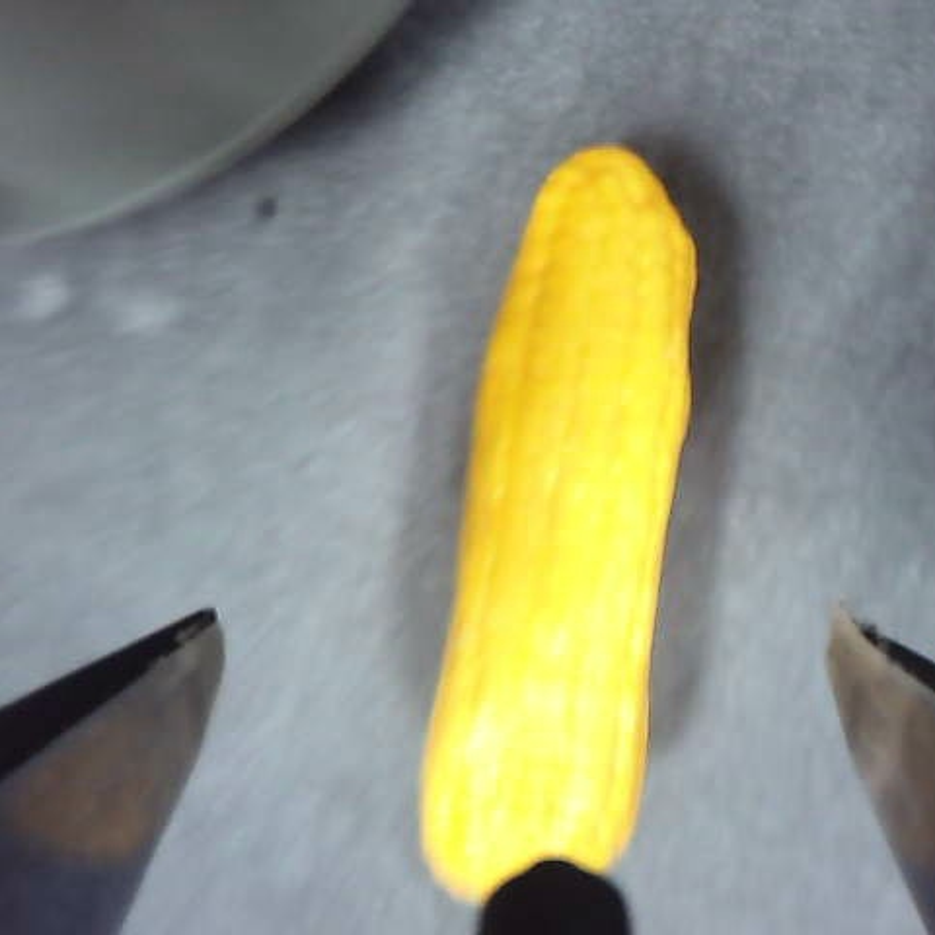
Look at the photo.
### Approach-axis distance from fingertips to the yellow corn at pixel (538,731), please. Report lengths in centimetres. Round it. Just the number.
2

